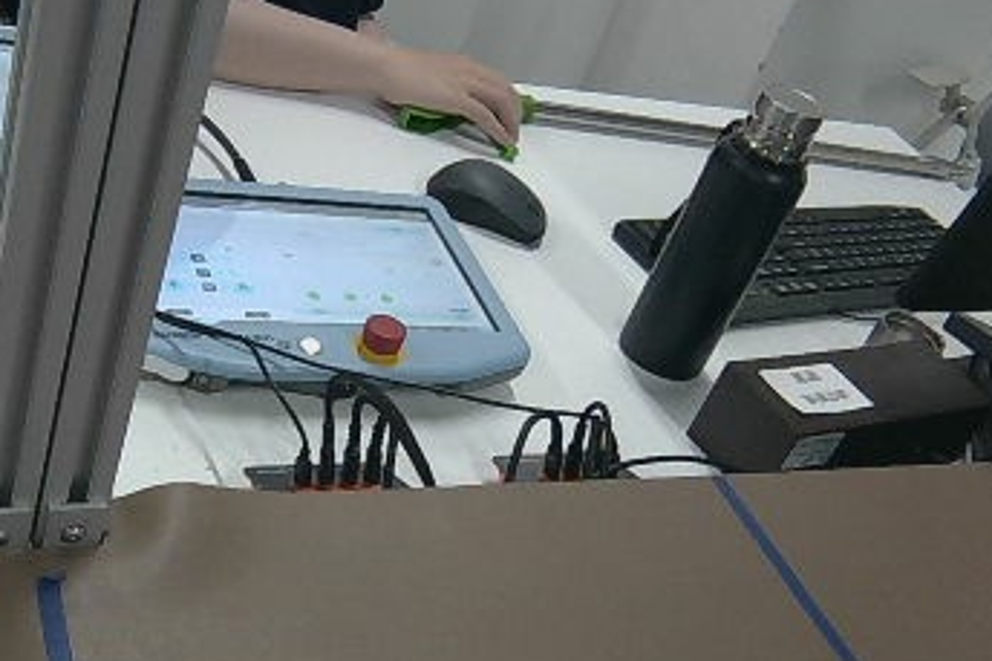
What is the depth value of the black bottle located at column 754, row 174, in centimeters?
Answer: approx. 94.2 cm
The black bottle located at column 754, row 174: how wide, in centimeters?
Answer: approx. 6.7 cm
